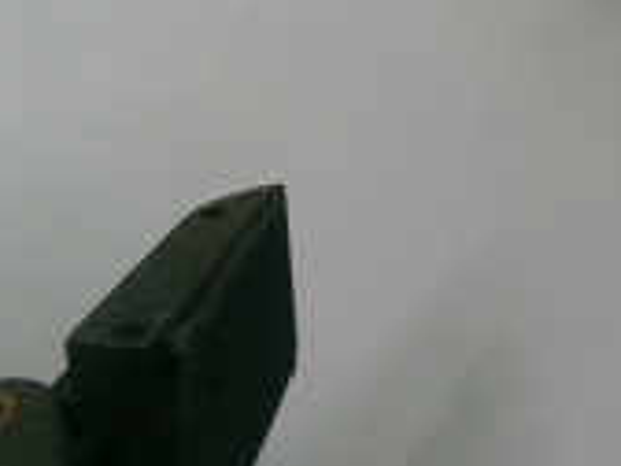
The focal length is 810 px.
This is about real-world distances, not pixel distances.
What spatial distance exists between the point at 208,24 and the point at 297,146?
0.050 m

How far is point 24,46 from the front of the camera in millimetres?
225

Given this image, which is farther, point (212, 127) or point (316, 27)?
point (316, 27)

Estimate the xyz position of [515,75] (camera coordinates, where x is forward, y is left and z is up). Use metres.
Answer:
(0.221, -0.058, 0.045)

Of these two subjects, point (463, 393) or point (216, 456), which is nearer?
point (216, 456)

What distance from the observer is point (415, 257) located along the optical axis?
0.187 meters

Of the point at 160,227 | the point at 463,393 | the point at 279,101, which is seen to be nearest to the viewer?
the point at 463,393

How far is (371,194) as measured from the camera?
198mm

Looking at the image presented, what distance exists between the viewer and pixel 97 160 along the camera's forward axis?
20.4 cm

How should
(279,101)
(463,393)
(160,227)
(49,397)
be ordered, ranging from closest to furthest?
1. (49,397)
2. (463,393)
3. (160,227)
4. (279,101)

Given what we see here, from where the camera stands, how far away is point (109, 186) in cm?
20.0

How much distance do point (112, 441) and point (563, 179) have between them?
154mm

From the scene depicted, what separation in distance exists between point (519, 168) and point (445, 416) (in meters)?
0.071

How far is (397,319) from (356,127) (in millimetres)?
57

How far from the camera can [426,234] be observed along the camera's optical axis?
191 millimetres

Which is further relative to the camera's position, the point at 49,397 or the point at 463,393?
the point at 463,393

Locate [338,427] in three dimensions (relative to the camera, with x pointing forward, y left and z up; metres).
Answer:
(0.165, -0.006, -0.039)

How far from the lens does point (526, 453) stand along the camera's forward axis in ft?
0.526

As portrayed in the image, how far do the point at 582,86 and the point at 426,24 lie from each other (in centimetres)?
4.9

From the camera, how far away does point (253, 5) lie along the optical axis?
23.6 cm

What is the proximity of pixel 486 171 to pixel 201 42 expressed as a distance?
0.085m

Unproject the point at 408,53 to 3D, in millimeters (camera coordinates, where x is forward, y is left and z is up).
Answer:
(226, -28, 51)

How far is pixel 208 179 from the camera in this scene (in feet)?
0.658
